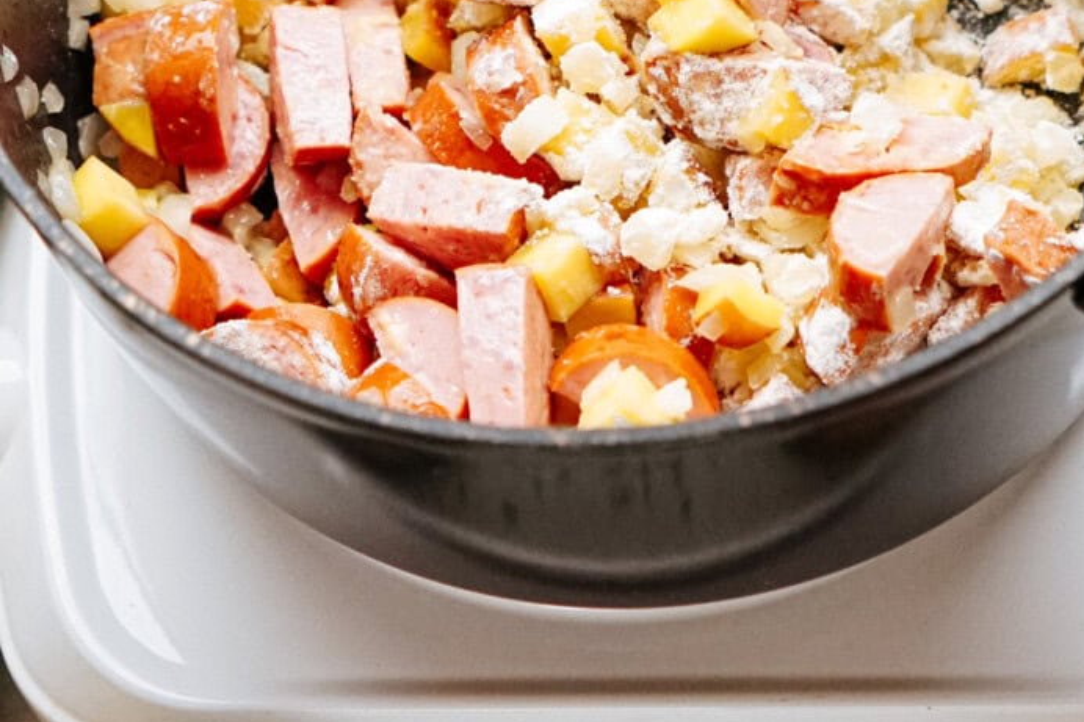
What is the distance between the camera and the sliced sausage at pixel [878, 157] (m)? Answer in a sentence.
The sliced sausage at pixel [878, 157] has a depth from the camera of 0.481 metres.
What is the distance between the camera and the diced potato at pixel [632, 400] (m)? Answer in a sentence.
The diced potato at pixel [632, 400] has a depth from the camera of 0.451 metres.
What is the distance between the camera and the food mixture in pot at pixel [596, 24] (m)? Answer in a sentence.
The food mixture in pot at pixel [596, 24] has a depth from the camera of 0.513 metres.
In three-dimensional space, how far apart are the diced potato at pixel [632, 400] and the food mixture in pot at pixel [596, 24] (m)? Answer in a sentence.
The Euclidean distance from the diced potato at pixel [632, 400] to the food mixture in pot at pixel [596, 24] measures 0.090 metres.
